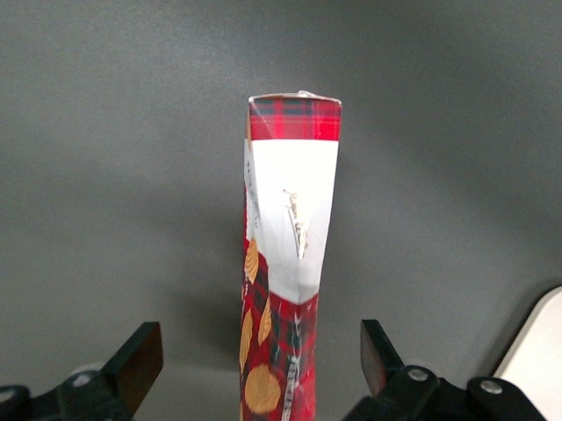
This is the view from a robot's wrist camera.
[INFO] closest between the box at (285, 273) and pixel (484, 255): box at (285, 273)
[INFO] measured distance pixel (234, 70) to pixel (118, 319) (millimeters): 209
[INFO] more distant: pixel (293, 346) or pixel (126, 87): pixel (126, 87)
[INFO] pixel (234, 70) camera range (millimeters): 238
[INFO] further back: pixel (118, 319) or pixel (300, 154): pixel (118, 319)
